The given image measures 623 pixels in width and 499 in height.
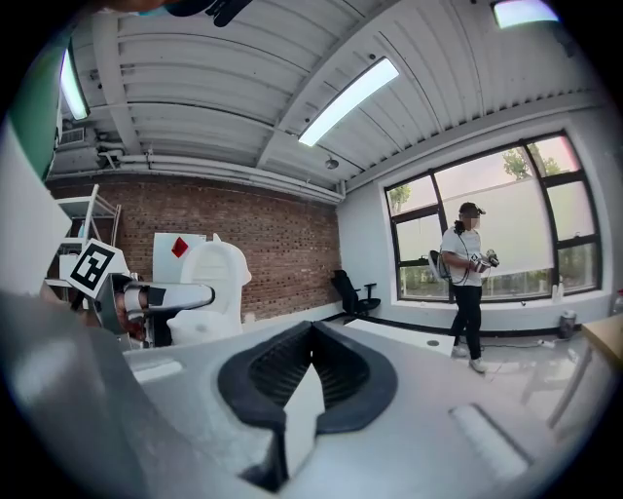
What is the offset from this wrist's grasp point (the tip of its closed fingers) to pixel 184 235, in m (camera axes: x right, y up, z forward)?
(-1.238, 0.200, 1.055)

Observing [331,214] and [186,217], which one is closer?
[186,217]

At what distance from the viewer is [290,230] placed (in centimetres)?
257.3

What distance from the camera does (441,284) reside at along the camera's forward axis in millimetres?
1844

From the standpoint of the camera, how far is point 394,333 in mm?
651

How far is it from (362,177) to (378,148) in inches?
27.54

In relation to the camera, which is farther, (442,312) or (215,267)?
(442,312)

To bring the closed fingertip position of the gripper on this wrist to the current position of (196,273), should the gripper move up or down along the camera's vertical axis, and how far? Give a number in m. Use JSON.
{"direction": "up", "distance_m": 0.023}

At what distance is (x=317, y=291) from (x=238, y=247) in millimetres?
1628

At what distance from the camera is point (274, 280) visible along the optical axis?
2.291 meters

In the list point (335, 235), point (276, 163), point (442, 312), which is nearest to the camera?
point (442, 312)

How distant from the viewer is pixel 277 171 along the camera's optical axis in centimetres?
247.0

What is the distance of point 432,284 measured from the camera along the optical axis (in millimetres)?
1964

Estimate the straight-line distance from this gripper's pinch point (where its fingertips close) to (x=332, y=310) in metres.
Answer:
3.034

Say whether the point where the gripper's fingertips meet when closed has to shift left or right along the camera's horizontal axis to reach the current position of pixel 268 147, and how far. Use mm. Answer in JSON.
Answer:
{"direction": "left", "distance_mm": 565}

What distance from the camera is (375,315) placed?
2453 mm

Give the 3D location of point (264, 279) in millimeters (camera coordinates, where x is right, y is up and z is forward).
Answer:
(-747, -447, 2195)

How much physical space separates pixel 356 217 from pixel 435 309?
7.001ft

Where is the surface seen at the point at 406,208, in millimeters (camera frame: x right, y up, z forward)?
(1695, 764, 2337)

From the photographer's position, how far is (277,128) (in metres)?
1.350

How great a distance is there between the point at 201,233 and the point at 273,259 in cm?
112.5

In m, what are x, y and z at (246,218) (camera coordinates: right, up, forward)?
(-1.020, 0.491, 2.145)

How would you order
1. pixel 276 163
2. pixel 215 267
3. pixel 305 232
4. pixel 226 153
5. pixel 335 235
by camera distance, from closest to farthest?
1. pixel 215 267
2. pixel 226 153
3. pixel 276 163
4. pixel 305 232
5. pixel 335 235

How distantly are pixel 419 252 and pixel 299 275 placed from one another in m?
2.098

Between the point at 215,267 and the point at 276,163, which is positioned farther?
the point at 276,163

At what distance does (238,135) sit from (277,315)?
106.60 inches

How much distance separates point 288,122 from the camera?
4.222 feet
